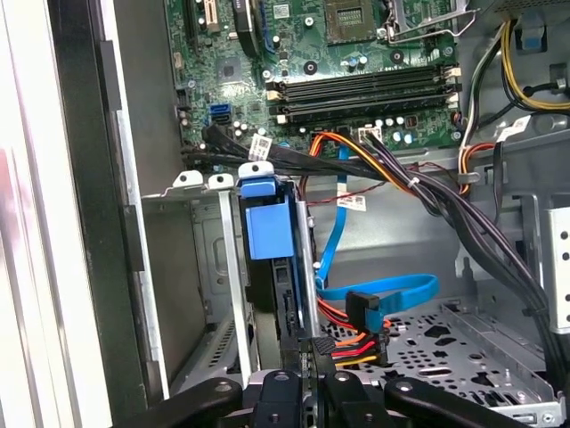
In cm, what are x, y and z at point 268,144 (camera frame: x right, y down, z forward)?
(-1.0, -4.9, 23.9)

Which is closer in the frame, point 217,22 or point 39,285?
point 217,22

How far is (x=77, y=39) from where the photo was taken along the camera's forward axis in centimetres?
15.6

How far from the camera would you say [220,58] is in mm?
308

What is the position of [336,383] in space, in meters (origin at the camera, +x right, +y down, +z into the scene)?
(0.017, 0.052, 0.111)

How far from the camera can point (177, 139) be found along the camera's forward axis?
0.977ft

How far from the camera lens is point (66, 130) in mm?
159

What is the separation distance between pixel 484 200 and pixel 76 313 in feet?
1.250

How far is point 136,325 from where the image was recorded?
165mm

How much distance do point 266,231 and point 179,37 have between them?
22.7 centimetres

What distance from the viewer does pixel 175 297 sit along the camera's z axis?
0.253 meters

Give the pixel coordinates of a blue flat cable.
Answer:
(412, 293)

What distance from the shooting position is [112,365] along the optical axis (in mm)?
165

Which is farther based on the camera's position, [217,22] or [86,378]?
[86,378]

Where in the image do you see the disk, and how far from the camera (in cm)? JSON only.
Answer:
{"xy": [265, 227], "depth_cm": 17.4}

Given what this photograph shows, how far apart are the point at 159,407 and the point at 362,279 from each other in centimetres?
26.1

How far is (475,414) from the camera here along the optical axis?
0.298 feet

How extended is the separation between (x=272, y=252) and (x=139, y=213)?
6.6 centimetres

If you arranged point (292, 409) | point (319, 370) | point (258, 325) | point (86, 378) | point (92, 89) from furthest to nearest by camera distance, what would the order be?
point (86, 378) > point (258, 325) > point (92, 89) > point (319, 370) > point (292, 409)
